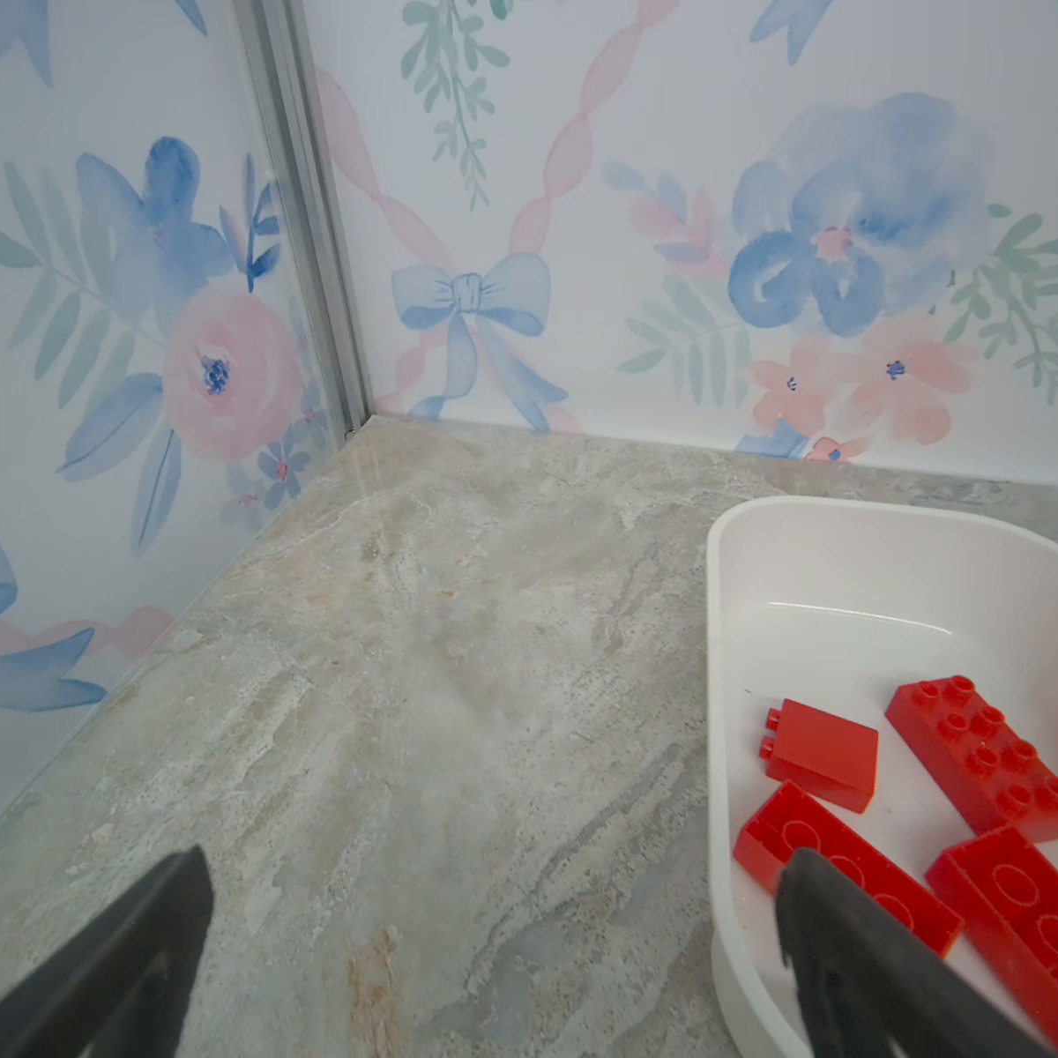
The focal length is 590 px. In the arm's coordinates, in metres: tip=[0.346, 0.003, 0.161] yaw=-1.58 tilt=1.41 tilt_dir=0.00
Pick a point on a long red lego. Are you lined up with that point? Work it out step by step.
Long red lego: pixel (990, 773)
Where the gripper would land if it went straight down: below the picture
Error right in the picture ≈ 0.197 m
Error up in the picture ≈ 0.095 m
Picture right, in the arm's axes = (cos(yaw), sin(yaw)) = (cos(-1.58), sin(-1.58)) = (-0.009, -1.000)
Picture up, in the arm's axes = (-sin(yaw), cos(yaw)) = (1.000, -0.009)
Move = error right × picture right + error up × picture up = 0.197 × (-0.009, -1.000) + 0.095 × (1.000, -0.009) = (0.093, -0.198) m
Goal = tip + move = (0.346, 0.003) + (0.093, -0.198) = (0.439, -0.195) m
Distance to move = √(0.093² + (-0.198)²) = 0.219 m
Lined up (within 0.02 m)? 0.219 ≥ 0.02, so no
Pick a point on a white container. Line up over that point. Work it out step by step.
White container: pixel (860, 600)
Where the gripper would land if it went straight down: below the picture
Error right in the picture ≈ 0.195 m
Error up in the picture ≈ 0.194 m
Picture right, in the arm's axes = (cos(yaw), sin(yaw)) = (cos(-1.58), sin(-1.58)) = (-0.009, -1.000)
Picture up, in the arm's axes = (-sin(yaw), cos(yaw)) = (1.000, -0.009)
Move = error right × picture right + error up × picture up = 0.195 × (-0.009, -1.000) + 0.194 × (1.000, -0.009) = (0.192, -0.197) m
Goal = tip + move = (0.346, 0.003) + (0.192, -0.197) = (0.538, -0.194) m
Distance to move = √(0.192² + (-0.197)²) = 0.275 m
Already lined up (within 0.02 m)? 0.275 ≥ 0.02, so no
